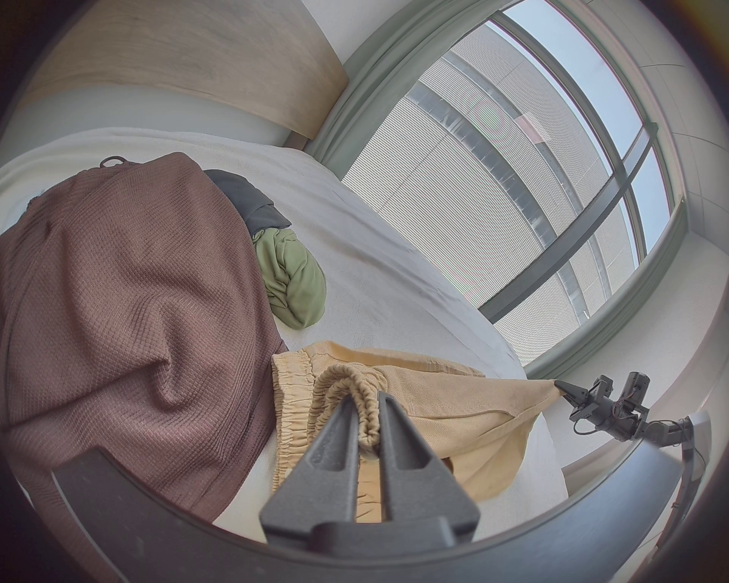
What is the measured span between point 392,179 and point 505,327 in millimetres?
1297

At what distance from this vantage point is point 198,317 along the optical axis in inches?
4.20

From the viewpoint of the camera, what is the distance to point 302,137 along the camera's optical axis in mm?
813

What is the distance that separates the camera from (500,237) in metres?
1.091

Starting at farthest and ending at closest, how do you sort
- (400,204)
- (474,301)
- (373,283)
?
(474,301) > (400,204) > (373,283)

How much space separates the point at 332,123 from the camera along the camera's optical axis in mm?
802

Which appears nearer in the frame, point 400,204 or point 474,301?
point 400,204

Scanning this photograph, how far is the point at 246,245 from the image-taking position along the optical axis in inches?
6.96

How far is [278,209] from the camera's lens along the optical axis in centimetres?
33.0

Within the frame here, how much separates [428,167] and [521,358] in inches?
65.33

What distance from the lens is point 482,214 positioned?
104.6cm

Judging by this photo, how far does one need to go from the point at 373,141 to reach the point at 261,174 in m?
0.853

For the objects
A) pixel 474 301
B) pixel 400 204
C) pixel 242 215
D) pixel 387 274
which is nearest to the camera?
pixel 242 215

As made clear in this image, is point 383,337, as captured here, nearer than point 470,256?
Yes

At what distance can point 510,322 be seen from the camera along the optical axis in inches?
49.01

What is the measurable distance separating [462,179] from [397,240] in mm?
609

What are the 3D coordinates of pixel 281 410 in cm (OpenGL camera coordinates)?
(-6.1, -8.7, -12.5)

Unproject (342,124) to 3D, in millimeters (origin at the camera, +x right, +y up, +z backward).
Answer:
(-108, 846, -799)

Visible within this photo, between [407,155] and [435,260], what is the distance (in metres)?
0.666

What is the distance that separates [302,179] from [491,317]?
139.4 cm

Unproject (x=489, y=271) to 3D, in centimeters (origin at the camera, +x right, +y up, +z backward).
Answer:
(86.3, 14.8, -121.4)

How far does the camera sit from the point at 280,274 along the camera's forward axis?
19.9cm

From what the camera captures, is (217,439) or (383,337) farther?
(383,337)
